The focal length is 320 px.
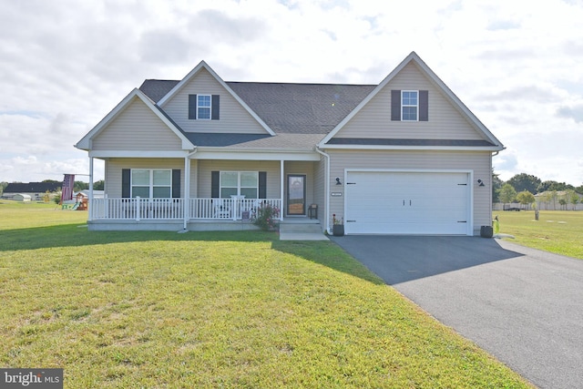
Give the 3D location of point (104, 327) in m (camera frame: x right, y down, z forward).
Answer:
(-2.21, 1.57, 3.83)

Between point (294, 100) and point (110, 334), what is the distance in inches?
609

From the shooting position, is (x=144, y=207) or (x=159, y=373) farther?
(x=144, y=207)

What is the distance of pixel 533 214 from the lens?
40969 millimetres

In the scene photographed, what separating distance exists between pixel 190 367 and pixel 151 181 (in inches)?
489

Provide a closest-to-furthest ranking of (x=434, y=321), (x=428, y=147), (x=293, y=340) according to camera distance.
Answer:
(x=293, y=340), (x=434, y=321), (x=428, y=147)

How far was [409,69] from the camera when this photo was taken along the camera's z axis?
12641 mm

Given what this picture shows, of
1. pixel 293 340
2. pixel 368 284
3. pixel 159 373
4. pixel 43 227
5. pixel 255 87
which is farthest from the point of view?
pixel 255 87

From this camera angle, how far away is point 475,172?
40.8 feet

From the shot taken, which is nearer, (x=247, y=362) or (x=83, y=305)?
(x=247, y=362)

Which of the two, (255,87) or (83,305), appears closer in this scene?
(83,305)

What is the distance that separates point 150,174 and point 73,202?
37.0 meters

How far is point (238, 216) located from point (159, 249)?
499 cm

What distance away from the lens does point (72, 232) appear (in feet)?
40.0

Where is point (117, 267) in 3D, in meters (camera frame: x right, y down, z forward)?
(-3.56, 1.50, 6.66)

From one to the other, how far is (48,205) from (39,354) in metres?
53.3

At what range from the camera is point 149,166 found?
14102 mm

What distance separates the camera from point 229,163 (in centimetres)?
1462

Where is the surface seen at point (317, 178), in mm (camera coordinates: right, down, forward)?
(1139, -719, 14234)

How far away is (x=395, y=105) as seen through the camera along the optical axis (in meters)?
12.6

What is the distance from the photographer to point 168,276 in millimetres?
5992

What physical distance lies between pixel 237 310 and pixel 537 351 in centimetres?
347

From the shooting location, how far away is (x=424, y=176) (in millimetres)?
12445
